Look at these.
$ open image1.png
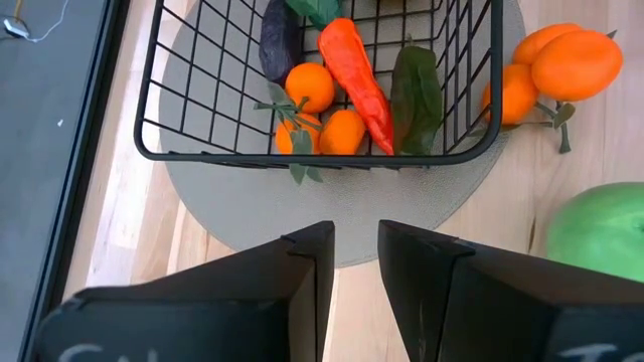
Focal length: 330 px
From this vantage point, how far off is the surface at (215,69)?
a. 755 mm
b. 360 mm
b.
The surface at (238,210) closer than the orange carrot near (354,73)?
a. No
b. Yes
a.
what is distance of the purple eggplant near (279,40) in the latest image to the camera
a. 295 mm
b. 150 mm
a.
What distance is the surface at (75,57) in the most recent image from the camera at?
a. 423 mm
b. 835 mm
a.
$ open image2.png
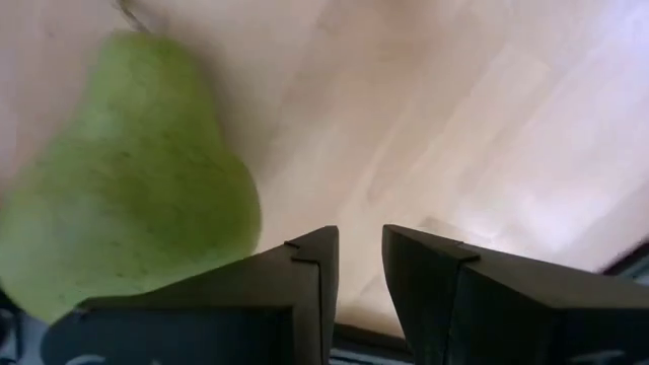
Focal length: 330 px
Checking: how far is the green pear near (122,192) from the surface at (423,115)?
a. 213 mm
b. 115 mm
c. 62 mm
b.
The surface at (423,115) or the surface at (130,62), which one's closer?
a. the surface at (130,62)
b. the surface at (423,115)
a.
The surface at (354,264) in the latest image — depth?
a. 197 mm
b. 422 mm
a.
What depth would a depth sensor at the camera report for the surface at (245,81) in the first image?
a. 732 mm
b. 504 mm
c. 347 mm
c.
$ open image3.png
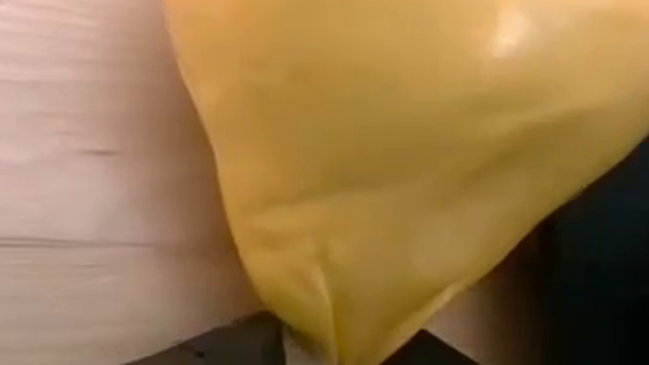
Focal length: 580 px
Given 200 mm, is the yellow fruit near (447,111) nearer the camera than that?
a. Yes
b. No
a.
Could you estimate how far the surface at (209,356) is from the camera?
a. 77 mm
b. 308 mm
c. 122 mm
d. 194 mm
a.
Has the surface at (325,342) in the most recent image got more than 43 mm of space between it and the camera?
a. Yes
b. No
a.
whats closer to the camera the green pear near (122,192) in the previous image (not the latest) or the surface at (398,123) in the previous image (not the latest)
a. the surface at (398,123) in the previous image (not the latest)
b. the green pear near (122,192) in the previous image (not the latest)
b.
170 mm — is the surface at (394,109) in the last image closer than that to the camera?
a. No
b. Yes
b.
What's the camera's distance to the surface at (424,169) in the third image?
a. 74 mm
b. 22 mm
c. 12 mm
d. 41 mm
a.
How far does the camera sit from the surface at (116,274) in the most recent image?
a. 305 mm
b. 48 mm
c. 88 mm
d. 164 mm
c.
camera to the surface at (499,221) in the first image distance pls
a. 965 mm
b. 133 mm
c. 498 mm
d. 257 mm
d.
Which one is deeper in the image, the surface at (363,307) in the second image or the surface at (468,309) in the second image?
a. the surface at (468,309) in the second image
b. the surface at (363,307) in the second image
b.
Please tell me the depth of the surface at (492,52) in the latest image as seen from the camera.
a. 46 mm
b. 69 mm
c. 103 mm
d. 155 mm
b.
